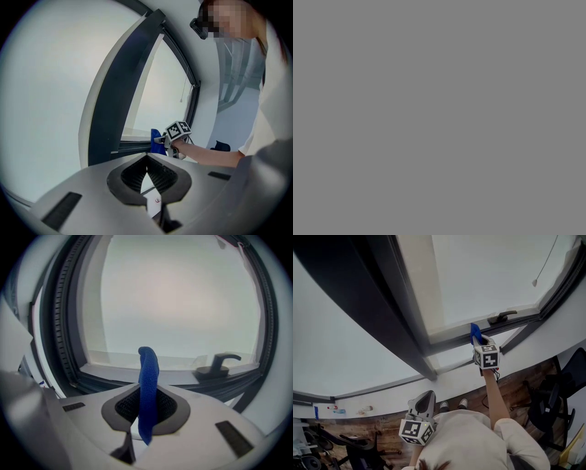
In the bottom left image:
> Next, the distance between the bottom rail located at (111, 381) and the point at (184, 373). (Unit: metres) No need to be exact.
0.18 metres.
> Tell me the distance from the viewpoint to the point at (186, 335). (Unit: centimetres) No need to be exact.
15 centimetres.
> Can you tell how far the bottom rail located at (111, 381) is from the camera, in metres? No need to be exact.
0.14 metres.
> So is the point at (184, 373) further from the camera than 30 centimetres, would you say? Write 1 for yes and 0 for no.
0
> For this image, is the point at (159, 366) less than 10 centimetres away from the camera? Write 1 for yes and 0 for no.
0
